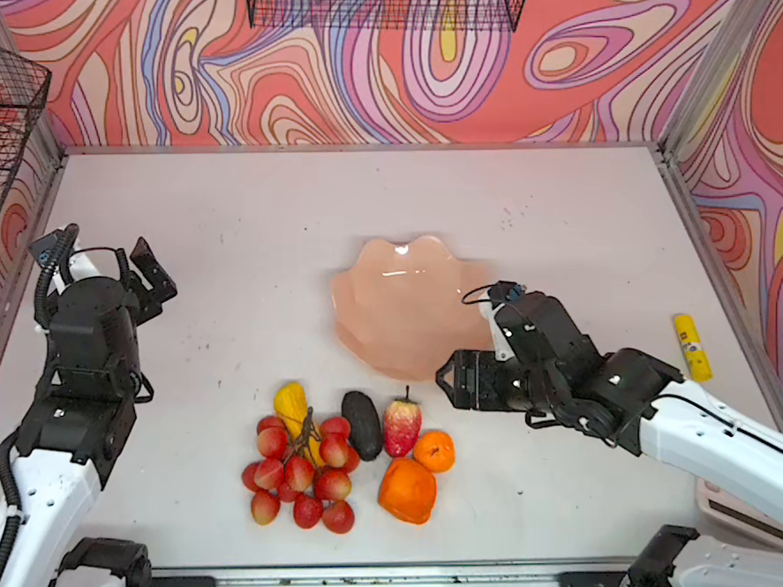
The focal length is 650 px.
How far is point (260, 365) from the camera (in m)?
0.951
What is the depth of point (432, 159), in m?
1.272
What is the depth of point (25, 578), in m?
0.457
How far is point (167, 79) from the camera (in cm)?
116.3
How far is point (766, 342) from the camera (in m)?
1.019
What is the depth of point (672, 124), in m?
1.243
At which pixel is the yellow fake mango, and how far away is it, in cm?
(291, 400), 87.1 cm
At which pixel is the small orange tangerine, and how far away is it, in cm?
(434, 448), 83.2 cm
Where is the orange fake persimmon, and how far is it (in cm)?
(408, 485), 78.3 cm
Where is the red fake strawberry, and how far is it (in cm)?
(402, 417), 85.0 cm
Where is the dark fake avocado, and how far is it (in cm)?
(366, 431), 84.5 cm
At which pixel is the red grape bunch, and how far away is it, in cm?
(287, 469), 79.1 cm
